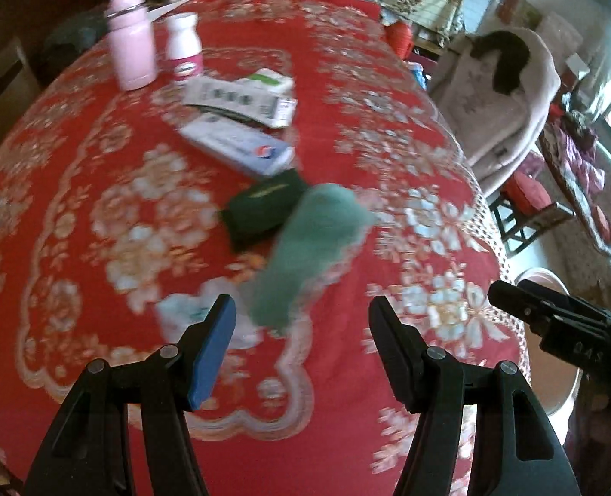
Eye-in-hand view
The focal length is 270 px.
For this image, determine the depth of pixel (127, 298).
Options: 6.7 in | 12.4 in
6.7 in
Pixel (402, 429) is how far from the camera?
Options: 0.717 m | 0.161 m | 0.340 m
0.161 m
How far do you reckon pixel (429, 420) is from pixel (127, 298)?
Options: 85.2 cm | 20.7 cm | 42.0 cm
20.7 cm
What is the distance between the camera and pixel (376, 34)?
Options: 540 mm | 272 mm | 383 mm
540 mm
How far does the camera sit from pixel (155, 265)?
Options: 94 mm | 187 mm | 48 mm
187 mm
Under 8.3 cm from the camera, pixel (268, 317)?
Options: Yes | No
No
